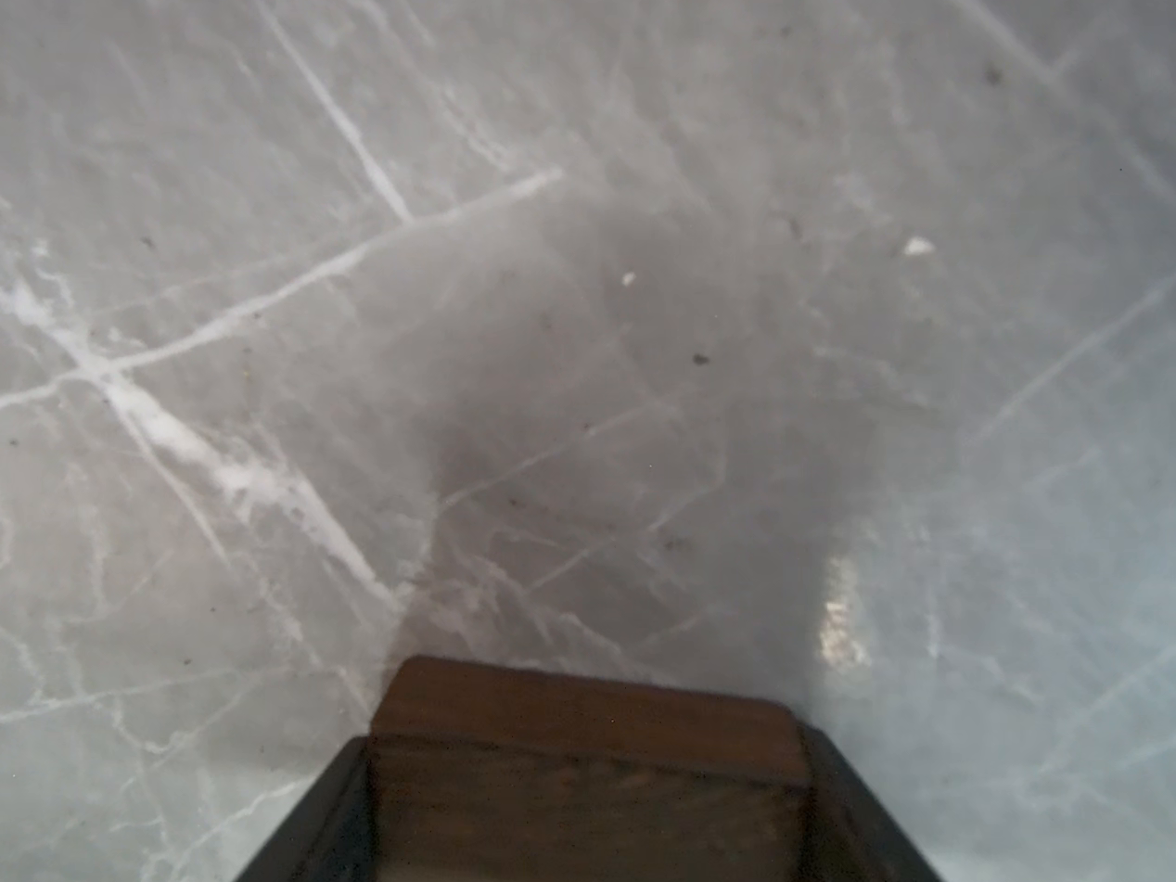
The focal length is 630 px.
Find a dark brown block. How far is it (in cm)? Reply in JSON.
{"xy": [601, 806], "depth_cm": 8.4}
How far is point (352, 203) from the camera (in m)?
0.083
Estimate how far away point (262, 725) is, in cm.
10.4
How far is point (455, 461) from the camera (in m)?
0.090
